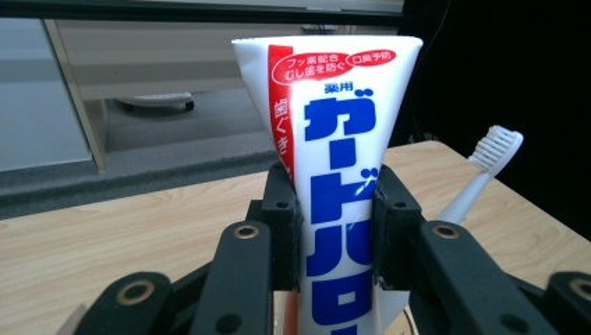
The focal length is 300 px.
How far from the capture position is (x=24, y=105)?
39.40 inches

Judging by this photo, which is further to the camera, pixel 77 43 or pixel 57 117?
pixel 57 117

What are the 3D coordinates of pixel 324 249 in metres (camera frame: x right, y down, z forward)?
(0.008, 0.023, 0.085)

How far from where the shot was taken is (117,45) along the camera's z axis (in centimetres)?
104.8

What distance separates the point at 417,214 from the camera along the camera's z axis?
76mm

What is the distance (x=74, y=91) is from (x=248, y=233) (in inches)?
50.54

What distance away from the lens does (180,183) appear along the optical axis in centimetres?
124.1

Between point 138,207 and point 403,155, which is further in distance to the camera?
point 403,155

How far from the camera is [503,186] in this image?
49.3 cm

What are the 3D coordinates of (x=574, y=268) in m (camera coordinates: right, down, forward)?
(0.340, 0.123, 0.367)

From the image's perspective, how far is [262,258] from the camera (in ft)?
0.205

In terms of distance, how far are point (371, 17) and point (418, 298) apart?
120.1 cm

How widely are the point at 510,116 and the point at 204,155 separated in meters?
1.239

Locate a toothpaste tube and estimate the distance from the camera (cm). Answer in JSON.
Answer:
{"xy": [335, 173], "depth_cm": 8.4}

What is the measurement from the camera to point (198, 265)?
31.3cm

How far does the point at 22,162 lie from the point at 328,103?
1.428m

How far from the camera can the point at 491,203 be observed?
1.484ft

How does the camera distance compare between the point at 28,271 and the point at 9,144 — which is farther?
the point at 9,144
